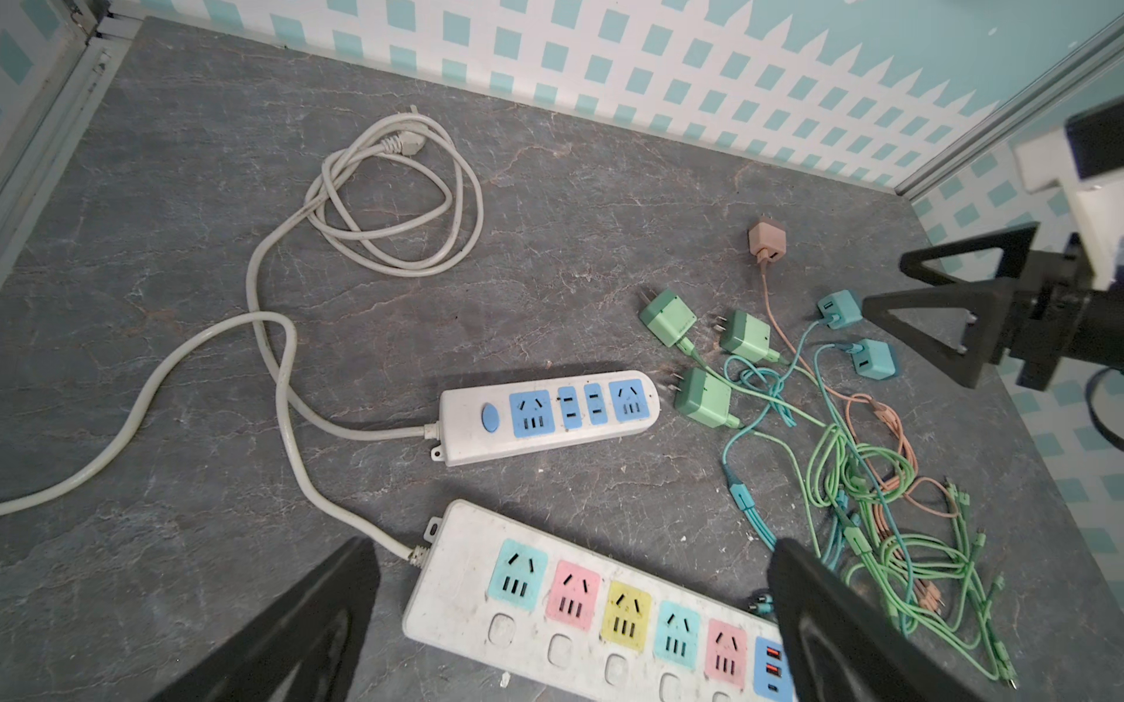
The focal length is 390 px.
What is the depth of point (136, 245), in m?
0.304
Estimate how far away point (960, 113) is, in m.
0.635
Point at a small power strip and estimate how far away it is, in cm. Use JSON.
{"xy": [517, 417], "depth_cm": 31.4}
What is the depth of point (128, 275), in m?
0.295
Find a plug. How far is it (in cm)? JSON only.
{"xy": [743, 340], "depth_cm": 42.7}
